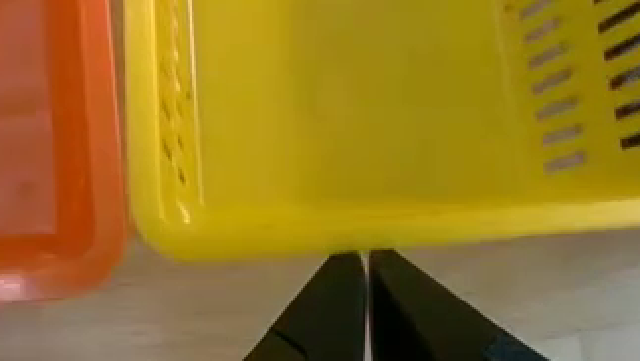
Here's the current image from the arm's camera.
<question>The surface at <478, 181> or the surface at <36, 137>, which one's closer?</question>
<answer>surface at <36, 137></answer>
<question>distance camera the surface at <296, 348>
In cm, please. Digits only.</question>
<answer>7.0</answer>
<question>How far away from the viewer does the surface at <597, 44> sit? In cm, please. Digits only.</question>
<answer>15.1</answer>
<question>In this picture, how far from the camera is the surface at <302, 14>? In cm, please. Digits only.</question>
<answer>17.0</answer>
<question>Depth to the surface at <42, 229>, please. In cm, please. Digits only.</question>
<answer>14.3</answer>
<question>How far is the surface at <302, 14> away from the surface at <296, 348>? In cm, please. Digits only.</question>
<answer>11.7</answer>
